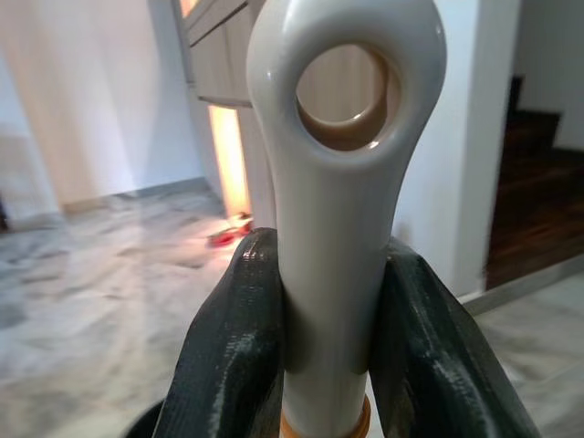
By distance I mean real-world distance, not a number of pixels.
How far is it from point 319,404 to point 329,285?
0.036 meters

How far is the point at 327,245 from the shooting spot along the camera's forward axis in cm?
6.2

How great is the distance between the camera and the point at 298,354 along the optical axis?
72mm

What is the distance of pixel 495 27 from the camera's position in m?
0.913

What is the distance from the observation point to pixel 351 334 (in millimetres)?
74

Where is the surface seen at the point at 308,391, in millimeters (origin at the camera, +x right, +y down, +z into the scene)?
(3, 38, 80)

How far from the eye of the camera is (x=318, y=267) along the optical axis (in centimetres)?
6.4

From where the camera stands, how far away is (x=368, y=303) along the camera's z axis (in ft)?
0.237

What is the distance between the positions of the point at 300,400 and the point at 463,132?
41.27 inches

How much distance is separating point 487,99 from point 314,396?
1.061 metres

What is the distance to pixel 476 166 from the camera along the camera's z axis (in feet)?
3.319

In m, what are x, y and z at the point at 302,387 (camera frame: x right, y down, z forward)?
(0.001, 0.036, 0.079)

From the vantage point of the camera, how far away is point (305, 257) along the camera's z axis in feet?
0.212

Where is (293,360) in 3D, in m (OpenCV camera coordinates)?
(0.000, 0.028, 0.073)

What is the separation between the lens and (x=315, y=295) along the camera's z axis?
0.066 m
